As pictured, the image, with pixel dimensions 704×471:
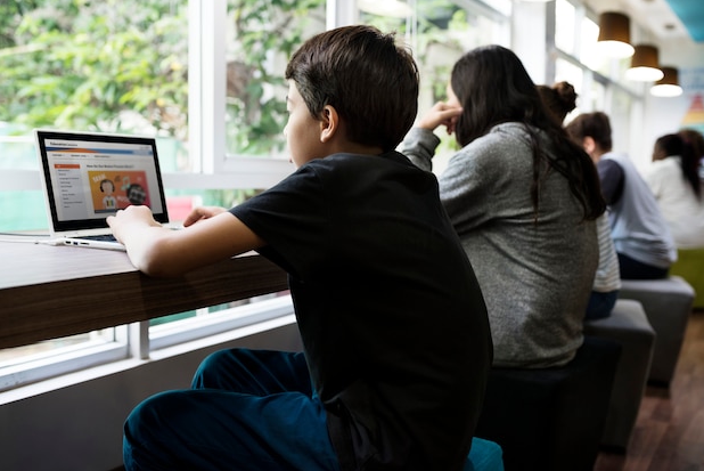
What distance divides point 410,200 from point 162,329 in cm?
140

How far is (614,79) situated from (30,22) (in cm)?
725

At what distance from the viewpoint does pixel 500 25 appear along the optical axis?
4.58 m

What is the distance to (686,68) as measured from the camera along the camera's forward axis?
9.47 meters

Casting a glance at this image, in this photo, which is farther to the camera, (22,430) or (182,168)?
(182,168)

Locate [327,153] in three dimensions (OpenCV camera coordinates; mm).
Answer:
(-38, -126, 1082)

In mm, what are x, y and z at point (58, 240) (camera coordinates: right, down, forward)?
(-516, 8, 1244)

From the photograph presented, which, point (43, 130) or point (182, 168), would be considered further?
point (182, 168)

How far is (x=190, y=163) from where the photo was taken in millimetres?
2317

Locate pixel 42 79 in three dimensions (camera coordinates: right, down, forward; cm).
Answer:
(-82, -42, 188)

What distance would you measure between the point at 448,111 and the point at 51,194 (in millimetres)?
997

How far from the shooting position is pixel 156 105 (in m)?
2.25

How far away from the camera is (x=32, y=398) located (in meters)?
1.62

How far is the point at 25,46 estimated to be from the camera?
1835 millimetres

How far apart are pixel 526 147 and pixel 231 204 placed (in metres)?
1.15

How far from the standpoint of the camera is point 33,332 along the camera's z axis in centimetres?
79

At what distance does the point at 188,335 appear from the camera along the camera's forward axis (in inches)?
84.8

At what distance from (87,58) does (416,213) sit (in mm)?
1450

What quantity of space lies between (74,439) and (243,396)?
94 centimetres

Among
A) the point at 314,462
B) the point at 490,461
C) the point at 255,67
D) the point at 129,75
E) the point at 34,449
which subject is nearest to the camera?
the point at 314,462

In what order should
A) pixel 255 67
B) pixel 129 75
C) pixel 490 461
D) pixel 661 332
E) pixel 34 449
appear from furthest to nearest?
pixel 661 332 → pixel 255 67 → pixel 129 75 → pixel 34 449 → pixel 490 461

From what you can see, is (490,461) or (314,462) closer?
(314,462)

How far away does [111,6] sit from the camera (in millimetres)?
2075
